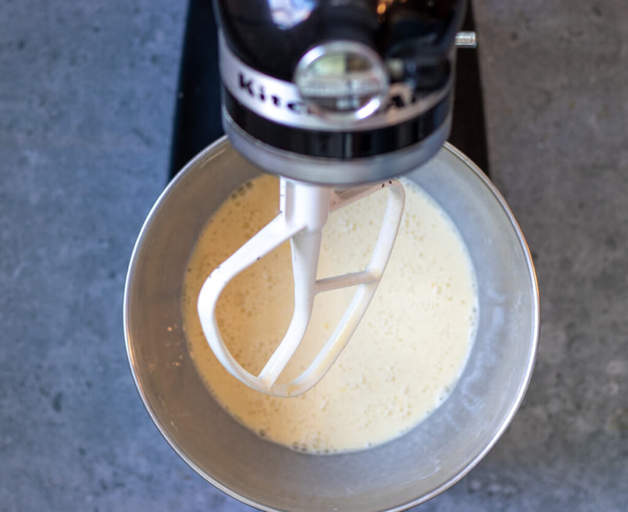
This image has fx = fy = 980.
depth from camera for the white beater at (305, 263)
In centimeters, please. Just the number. 50.4
